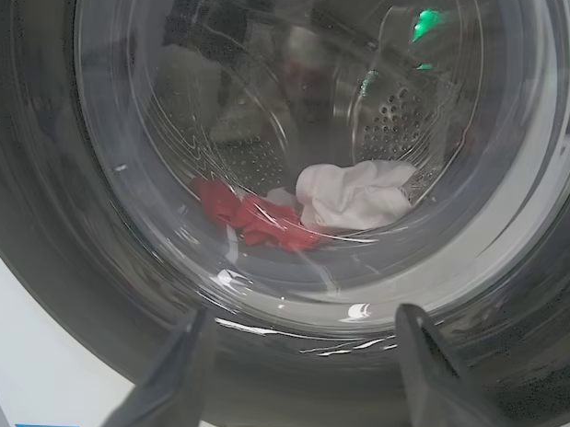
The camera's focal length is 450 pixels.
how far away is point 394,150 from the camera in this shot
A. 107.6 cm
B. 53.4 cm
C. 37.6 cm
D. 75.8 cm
C
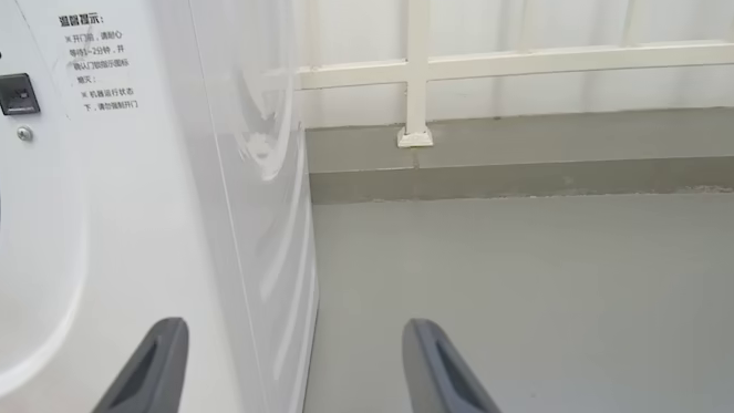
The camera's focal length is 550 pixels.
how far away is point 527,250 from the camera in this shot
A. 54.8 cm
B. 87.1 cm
B
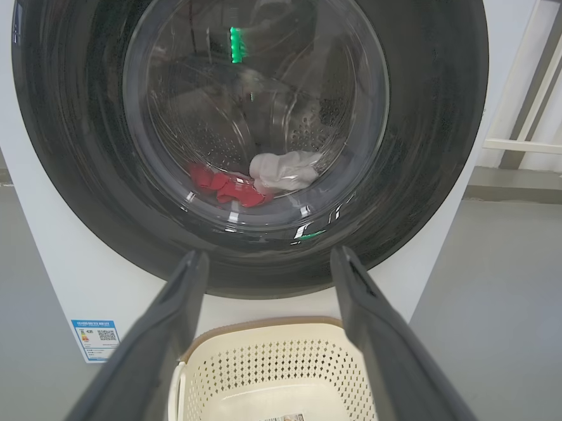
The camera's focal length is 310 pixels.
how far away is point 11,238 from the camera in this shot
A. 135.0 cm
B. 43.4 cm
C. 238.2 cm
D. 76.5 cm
D
